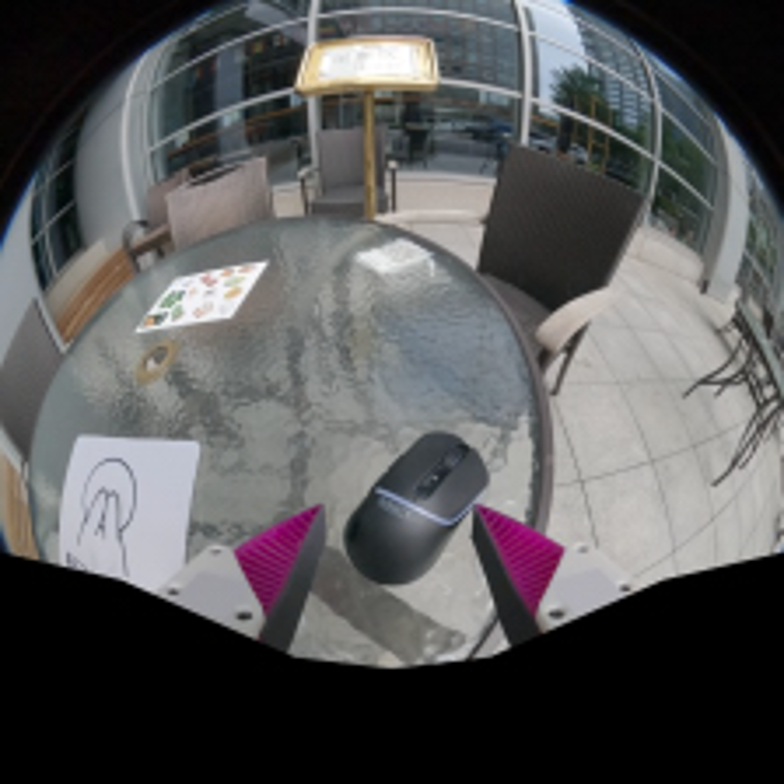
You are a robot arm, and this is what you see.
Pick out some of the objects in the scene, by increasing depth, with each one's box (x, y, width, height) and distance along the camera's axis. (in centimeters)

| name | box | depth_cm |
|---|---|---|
| white paper | [136, 262, 130, 70] | 38.7 |
| white paper | [357, 238, 73, 35] | 43.3 |
| beige chair | [536, 287, 84, 109] | 46.7 |
| dark wicker chair | [448, 147, 200, 249] | 73.9 |
| beige chair | [168, 158, 108, 94] | 95.6 |
| dark wicker chair | [298, 126, 98, 91] | 173.5 |
| black metal chair | [402, 122, 32, 46] | 204.7 |

